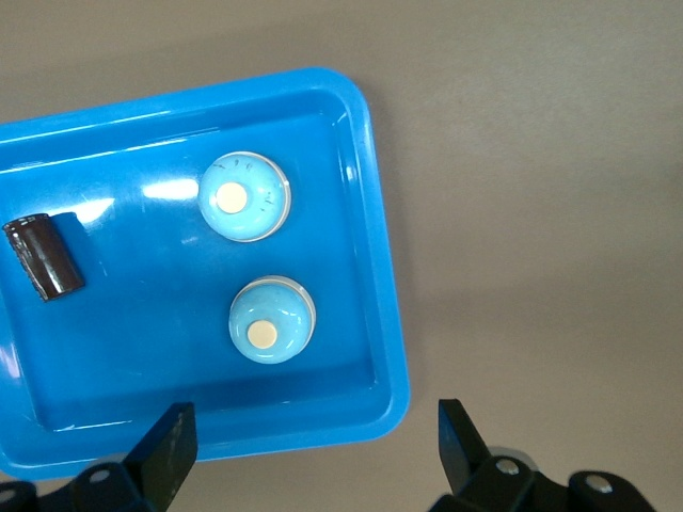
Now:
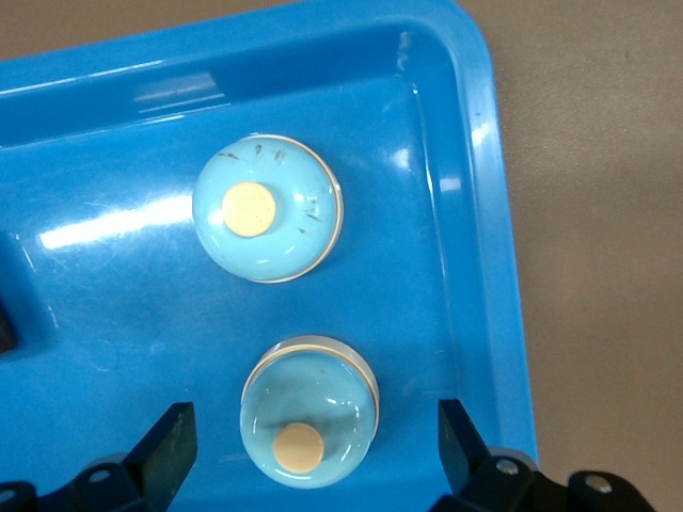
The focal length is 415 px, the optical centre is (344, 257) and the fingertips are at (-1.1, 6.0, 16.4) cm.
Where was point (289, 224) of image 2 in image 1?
[255, 206]
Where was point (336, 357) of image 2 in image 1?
[287, 286]
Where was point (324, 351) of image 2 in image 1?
[280, 283]
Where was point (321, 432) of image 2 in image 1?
[276, 326]
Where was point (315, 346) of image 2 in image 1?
[274, 280]
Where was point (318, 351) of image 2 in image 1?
[276, 283]
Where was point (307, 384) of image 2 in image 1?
[268, 300]
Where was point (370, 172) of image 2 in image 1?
[307, 173]
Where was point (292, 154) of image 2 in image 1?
[256, 165]
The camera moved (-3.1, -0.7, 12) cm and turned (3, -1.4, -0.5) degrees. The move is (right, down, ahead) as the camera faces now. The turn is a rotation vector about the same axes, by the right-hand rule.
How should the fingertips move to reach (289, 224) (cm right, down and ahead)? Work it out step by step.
In image 1: (255, 206)
Lens distortion: small
Without the rotation = (255, 206) rotated by (-3, 1.4, 0.5) degrees = (266, 227)
Shift in x = 266 - 289 = -23 px
Pixels from centre = 266 - 344 = -78 px
Depth = (focal length * move right - pixels from centre * move ahead) / shift = (415 * (-3.1) - (-78) * 12) / (-23) = (-1286.5 - (-936)) / (-23) = -350.5 / (-23) = 15.2 cm
Right of the camera = (x - centre x) * depth / focal length = (289 - 344) * 15.2 / 415 = -2.0 cm
Down from the camera = (y - centre y) * depth / focal length = (224 - 257) * 15.2 / 415 = -1.2 cm
Offset = (right, down, depth) - fingertips = (-2.0, -1.2, 15.2) - (-1.1, 6.0, 16.4) = (-0.9, -7.2, -1.2) cm
Is that point where the fingertips would close? no
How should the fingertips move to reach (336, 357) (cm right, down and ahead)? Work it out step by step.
In image 1: (287, 286)
Lens distortion: small
Without the rotation = (287, 286) rotated by (-3, 1.4, 0.5) degrees = (297, 307)
Shift in y = 307 - 357 = -50 px
Pixels from centre = 307 - 257 = 50 px
Depth = (focal length * move down - pixels from centre * move ahead) / shift = (415 * (-0.7) - 50 * 12) / (-50) = (-290.5 - 600) / (-50) = -890.5 / (-50) = 17.8 cm
Right of the camera = (x - centre x) * depth / focal length = (336 - 344) * 17.8 / 415 = -0.3 cm
Down from the camera = (y - centre y) * depth / focal length = (357 - 257) * 17.8 / 415 = 4.3 cm
Offset = (right, down, depth) - fingertips = (-0.3, 4.3, 17.8) - (-1.1, 6.0, 16.4) = (0.8, -1.7, 1.4) cm
Is that point where the fingertips would close? no
